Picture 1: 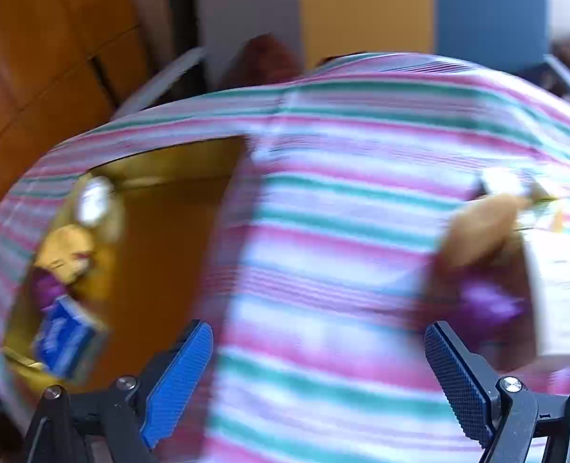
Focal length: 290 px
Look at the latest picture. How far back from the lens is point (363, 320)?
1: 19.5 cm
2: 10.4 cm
1
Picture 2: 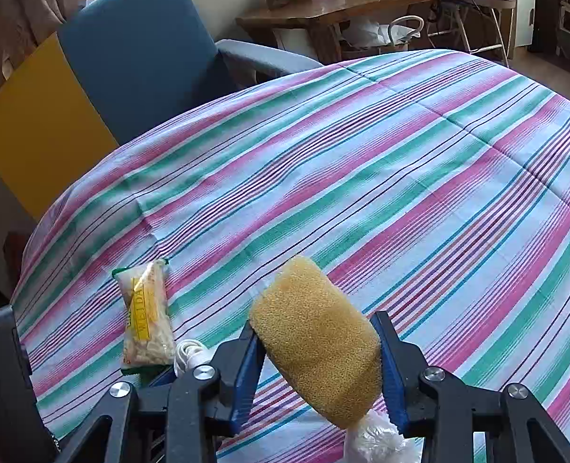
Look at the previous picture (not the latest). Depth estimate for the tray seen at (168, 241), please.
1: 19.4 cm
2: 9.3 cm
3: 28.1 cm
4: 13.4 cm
3
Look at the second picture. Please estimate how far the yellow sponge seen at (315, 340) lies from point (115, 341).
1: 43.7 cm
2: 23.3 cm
2
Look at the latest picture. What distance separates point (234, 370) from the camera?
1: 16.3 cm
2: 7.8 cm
2
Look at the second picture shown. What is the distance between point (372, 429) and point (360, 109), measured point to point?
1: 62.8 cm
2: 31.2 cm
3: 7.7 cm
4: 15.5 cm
2
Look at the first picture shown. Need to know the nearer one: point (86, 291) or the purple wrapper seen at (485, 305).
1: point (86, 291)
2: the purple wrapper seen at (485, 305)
2
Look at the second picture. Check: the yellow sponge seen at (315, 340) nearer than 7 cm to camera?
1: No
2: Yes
1
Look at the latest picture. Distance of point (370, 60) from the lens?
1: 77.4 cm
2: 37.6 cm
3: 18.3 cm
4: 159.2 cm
2
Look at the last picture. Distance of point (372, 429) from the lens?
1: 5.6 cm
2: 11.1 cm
2
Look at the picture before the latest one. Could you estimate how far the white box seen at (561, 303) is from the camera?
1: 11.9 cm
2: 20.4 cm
1
